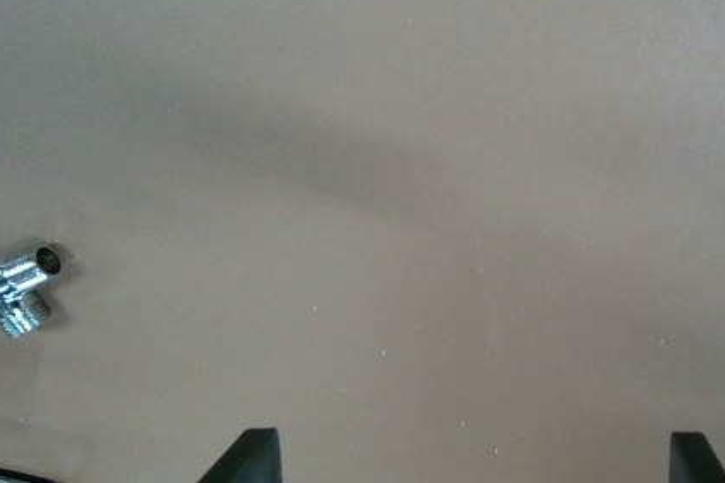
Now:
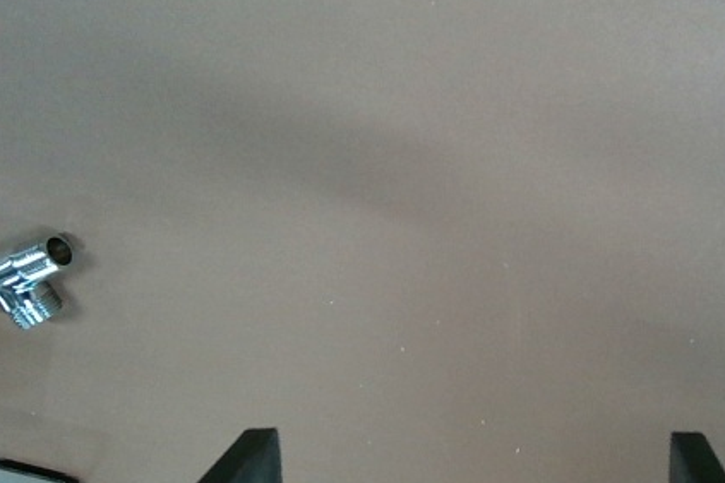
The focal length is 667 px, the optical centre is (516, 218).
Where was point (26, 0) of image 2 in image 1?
[17, 19]
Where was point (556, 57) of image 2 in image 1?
[527, 71]
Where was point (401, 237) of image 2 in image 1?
[382, 244]
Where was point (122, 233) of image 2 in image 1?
[110, 243]
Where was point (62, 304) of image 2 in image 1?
[51, 312]
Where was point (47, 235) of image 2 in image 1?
[36, 245]
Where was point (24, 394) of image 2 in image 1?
[13, 402]
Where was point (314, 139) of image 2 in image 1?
[297, 151]
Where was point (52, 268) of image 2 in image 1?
[41, 277]
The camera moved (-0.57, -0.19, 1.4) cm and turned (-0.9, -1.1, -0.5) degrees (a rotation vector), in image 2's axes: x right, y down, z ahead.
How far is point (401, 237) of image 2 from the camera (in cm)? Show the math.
Match in image 1: (382, 244)
Lens distortion: small
Corrected for the turn = (382, 244) rotated by (0.9, 1.1, 0.5) degrees = (395, 232)
Shift in x = 395 - 401 = -6 px, too small to triangulate
Estimated depth ≈ 31.7 cm
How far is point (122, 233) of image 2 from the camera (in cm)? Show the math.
Match in image 1: (110, 243)
Lens distortion: small
Corrected for the turn = (110, 243) rotated by (0.9, 1.1, 0.5) degrees = (127, 229)
Shift in x = 127 - 122 = 5 px, too small to triangulate
Estimated depth ≈ 31.5 cm
